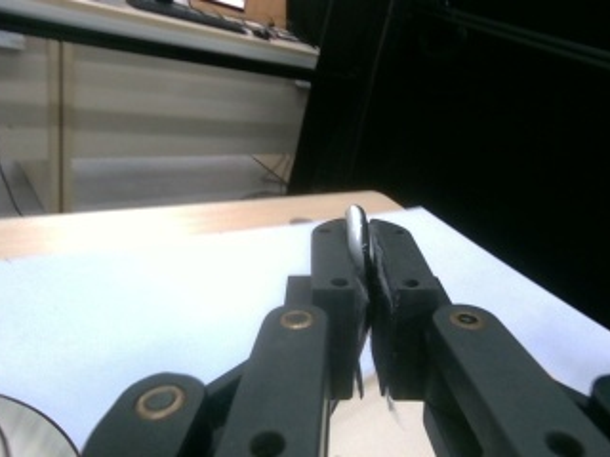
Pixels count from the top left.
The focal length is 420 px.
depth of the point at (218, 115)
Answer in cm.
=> 155.9
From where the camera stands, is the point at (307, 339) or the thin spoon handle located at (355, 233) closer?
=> point at (307, 339)
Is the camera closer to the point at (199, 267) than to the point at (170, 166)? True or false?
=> True.
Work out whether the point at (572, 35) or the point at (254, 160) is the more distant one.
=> point at (254, 160)
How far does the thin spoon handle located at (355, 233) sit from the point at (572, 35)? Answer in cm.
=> 122.5
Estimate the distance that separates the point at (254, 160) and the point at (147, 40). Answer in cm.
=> 115.5
